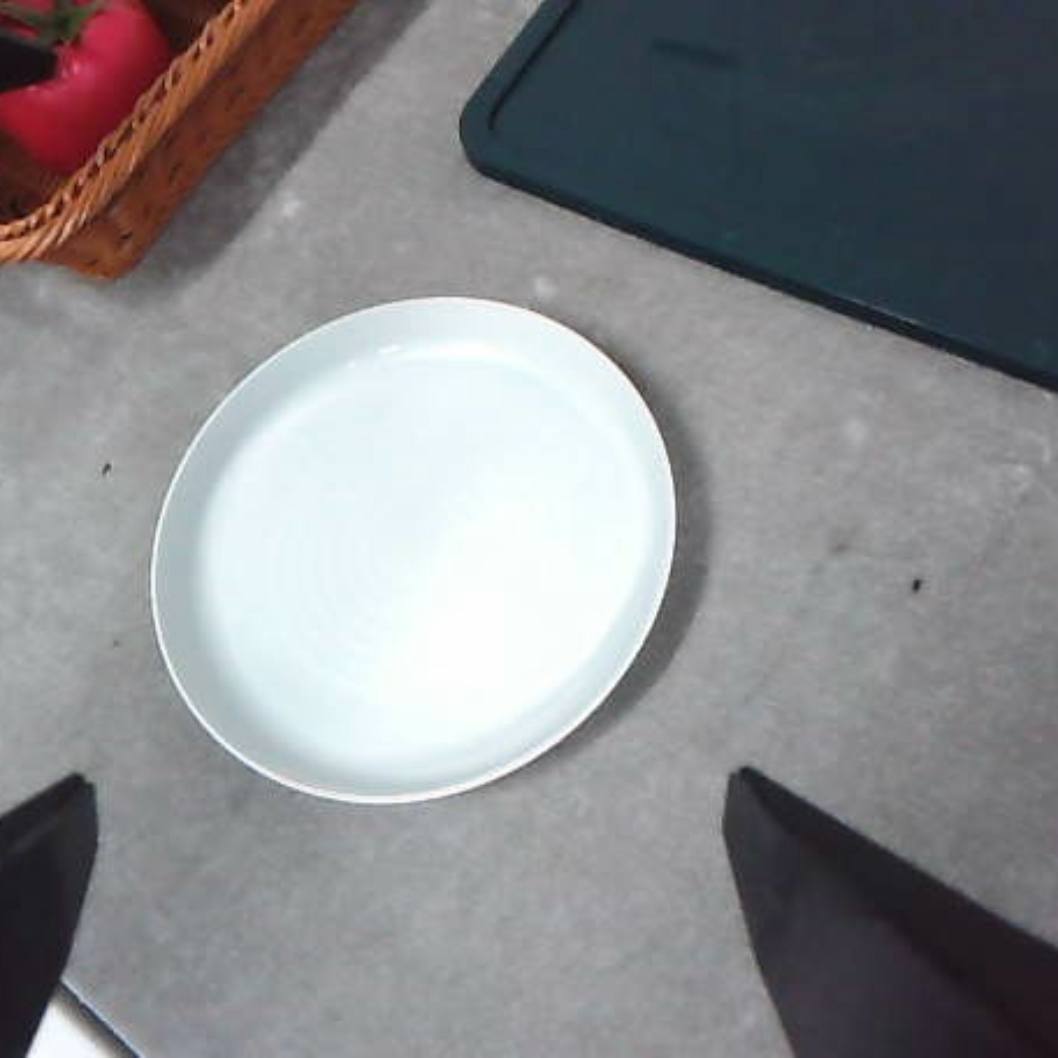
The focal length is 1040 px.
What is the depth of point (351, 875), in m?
0.336
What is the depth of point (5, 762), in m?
0.390
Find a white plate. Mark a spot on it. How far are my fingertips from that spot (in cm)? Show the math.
Where the fingertips would meet: pixel (418, 805), depth ≈ 12.3 cm
White plate: pixel (416, 539), depth ≈ 37.0 cm
Forward = object depth - fingertip depth = 37.0 - 12.3 = 24.7 cm
Right of the fingertips ≈ 0.1 cm
Down from the fingertips ≈ -3.5 cm
Distance = sqrt(forward^2 + right^2 + down^2) = sqrt(24.7^2 + 0.1^2 + (-3.5)^2) = 24.9 cm
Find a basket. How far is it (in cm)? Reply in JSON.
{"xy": [110, 219], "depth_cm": 43.4}
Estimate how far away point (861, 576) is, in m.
0.324
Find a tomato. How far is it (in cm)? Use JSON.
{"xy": [110, 45], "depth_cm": 44.3}
